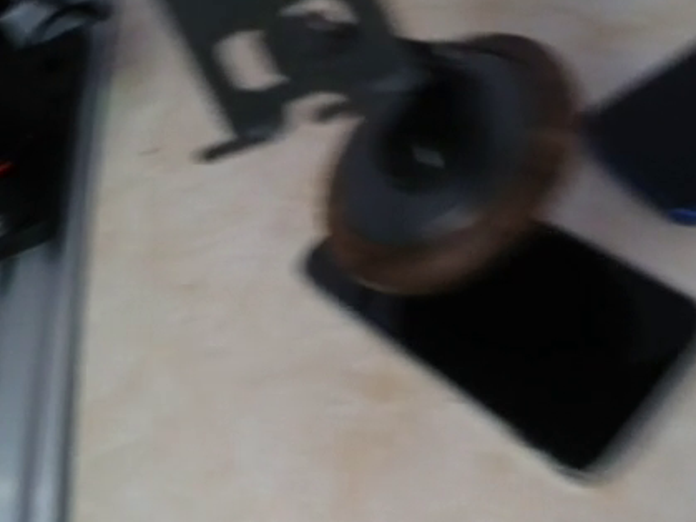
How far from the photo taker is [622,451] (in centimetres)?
23.8

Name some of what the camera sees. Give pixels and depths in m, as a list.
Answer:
- black phone [558,341]: 0.263 m

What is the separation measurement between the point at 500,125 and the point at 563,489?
10.8cm

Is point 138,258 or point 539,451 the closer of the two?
point 539,451

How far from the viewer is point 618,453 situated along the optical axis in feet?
0.776

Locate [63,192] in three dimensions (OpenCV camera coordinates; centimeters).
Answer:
(-14.8, -3.6, 42.9)

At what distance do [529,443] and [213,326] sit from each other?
142 millimetres

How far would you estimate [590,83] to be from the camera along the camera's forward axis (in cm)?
34.3

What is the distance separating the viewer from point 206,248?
1.203ft

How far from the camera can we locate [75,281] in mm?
387

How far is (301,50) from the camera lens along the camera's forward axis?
0.713ft

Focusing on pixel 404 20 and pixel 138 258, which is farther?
pixel 404 20

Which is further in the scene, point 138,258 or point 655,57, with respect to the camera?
point 138,258

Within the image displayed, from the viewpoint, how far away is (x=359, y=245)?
0.265m

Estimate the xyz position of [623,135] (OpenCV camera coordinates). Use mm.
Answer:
(104, -47, 307)

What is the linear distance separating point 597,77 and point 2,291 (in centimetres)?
29.6

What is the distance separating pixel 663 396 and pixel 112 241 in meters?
0.262

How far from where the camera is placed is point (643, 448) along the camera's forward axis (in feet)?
0.782
